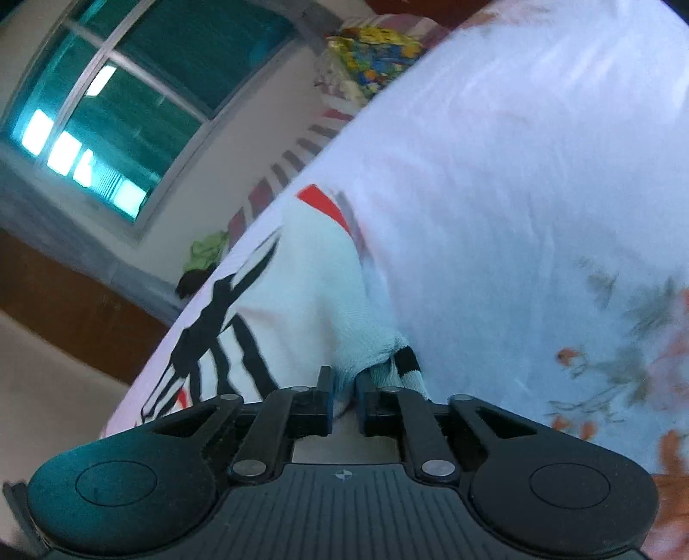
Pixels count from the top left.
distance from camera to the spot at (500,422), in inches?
approximately 2.9 inches
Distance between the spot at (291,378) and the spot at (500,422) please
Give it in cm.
approximately 13.7 centimeters
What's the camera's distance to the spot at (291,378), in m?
approximately 0.187 meters
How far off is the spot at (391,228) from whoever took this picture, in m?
approximately 0.224 meters
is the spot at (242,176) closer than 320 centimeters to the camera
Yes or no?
yes
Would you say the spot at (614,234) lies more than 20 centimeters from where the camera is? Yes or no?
no
